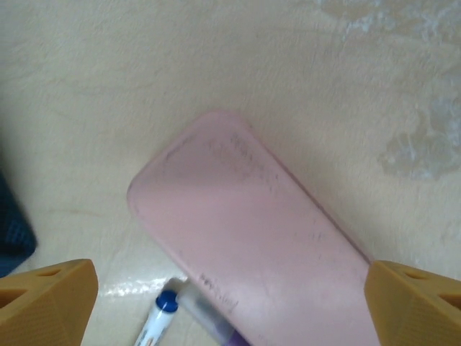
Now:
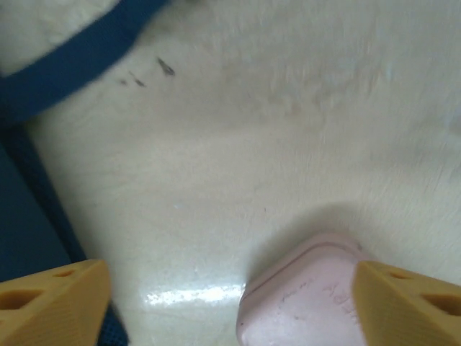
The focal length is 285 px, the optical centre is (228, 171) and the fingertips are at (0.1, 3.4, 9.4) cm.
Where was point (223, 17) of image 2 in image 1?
out of view
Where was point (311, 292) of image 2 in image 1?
[193, 147]
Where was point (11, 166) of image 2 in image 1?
out of view
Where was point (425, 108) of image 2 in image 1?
out of view
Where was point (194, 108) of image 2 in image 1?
out of view
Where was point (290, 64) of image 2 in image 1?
out of view
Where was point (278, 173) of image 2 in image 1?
[176, 56]
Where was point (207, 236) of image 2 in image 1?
[112, 123]
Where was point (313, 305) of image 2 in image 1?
[194, 161]
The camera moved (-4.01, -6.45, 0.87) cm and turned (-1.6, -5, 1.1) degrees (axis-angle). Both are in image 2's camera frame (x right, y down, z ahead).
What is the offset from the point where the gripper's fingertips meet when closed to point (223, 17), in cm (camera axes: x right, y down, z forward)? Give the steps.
Match in image 1: out of view, so can't triangulate
Depth ≈ 13.1 cm
Right of the camera = (x - centre x) · depth / focal length = (223 - 228) · 13.1 / 285 = -0.2 cm
Down from the camera = (y - centre y) · depth / focal length = (17 - 171) · 13.1 / 285 = -7.1 cm
Offset = (right, down, depth) - fingertips = (-0.2, -7.1, 13.1) - (0.1, 3.4, 9.4) = (-0.3, -10.5, 3.7) cm
Between the fingers? no
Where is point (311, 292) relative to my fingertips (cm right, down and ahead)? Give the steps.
Match in image 1: (193, 147)
Lens distortion: small
Corrected for the turn = (193, 147) rotated by (1.6, 5, -1.1) degrees = (217, 140)
Parallax in y = 140 - 292 = -152 px
Pixels from centre = 140 - 171 = -31 px
Depth = (focal length · move down - pixels from centre · move ahead) / parallax = (285 · (-6.45) - (-31) · 0.87) / (-152) = (-1838.25 - (-26.97)) / (-152) = -1811.28 / (-152) = 11.9 cm
Right of the camera = (x - centre x) · depth / focal length = (311 - 228) · 11.9 / 285 = 3.5 cm
Down from the camera = (y - centre y) · depth / focal length = (292 - 171) · 11.9 / 285 = 5.1 cm
Offset = (right, down, depth) - fingertips = (3.5, 5.1, 11.9) - (0.1, 3.4, 9.4) = (3.4, 1.7, 2.5) cm
Between the fingers? no
